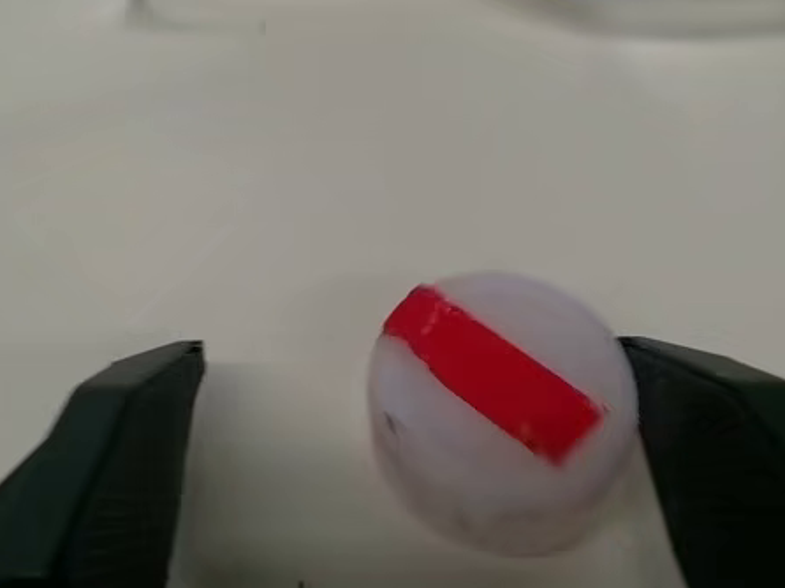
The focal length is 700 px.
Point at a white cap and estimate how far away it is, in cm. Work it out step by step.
Position in the image: (500, 409)
Edge pixels: (373, 348), (620, 472)
Span in the image = √((620 - 373)² + (472 - 348)²) = 276 px
Physical span ≈ 3.4 cm
Depth = focal length × physical span / span in the image = 700 × 3.4 / 276 = 8.6 cm
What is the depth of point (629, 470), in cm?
9.4
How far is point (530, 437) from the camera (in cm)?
8.3
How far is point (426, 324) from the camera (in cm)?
8.8
